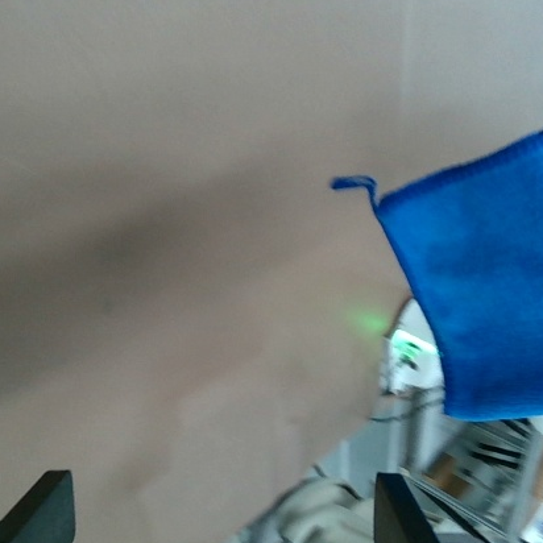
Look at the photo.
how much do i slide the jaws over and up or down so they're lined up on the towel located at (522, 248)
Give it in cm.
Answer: right 15.4, up 8.6
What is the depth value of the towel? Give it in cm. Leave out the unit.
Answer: 27.4
